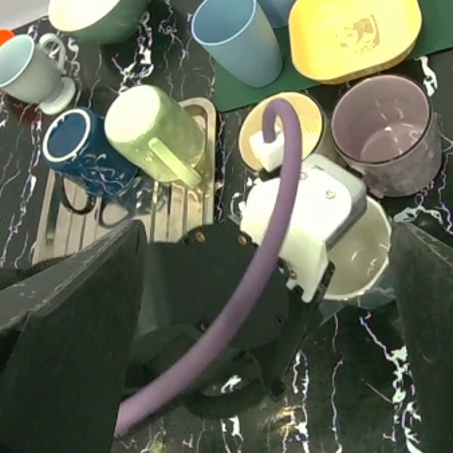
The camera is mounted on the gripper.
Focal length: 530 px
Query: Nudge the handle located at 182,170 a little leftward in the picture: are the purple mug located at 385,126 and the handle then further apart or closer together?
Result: further apart
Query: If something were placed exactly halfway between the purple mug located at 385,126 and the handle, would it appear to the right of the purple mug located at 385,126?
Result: no
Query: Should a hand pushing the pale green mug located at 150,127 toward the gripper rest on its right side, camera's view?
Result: no
